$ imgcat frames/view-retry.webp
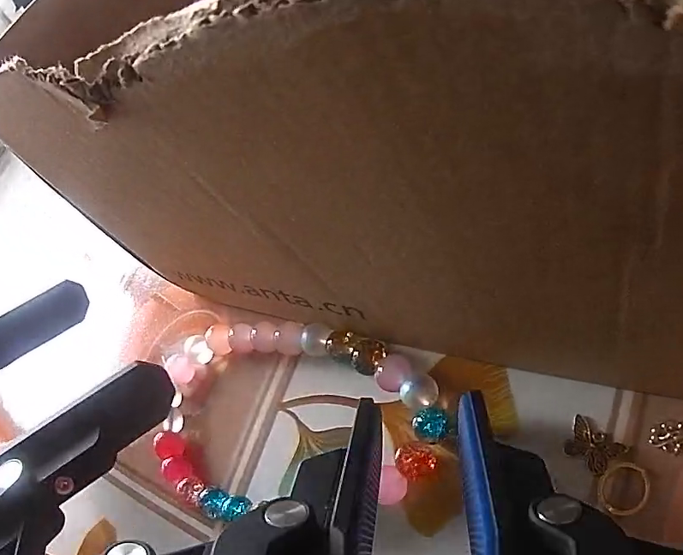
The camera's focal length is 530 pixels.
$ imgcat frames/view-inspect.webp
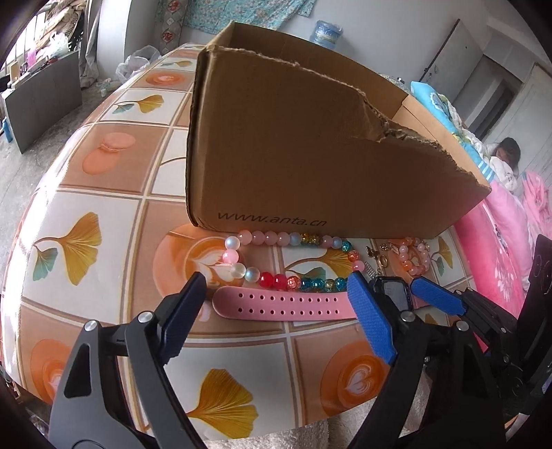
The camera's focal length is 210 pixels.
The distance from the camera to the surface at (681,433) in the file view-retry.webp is eleven centimetres.
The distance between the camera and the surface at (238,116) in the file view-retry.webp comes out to nine centimetres.
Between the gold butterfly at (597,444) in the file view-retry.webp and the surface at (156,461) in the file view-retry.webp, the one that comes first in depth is the gold butterfly at (597,444) in the file view-retry.webp.
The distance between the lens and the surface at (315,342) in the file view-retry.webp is sixteen centimetres.
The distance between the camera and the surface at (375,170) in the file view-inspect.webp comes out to eleven centimetres.
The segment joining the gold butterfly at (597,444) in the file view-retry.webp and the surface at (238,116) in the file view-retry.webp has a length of eleven centimetres.
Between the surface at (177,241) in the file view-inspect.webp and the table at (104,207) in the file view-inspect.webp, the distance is seven centimetres.
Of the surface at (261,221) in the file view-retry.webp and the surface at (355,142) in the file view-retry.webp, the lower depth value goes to the surface at (355,142) in the file view-retry.webp.
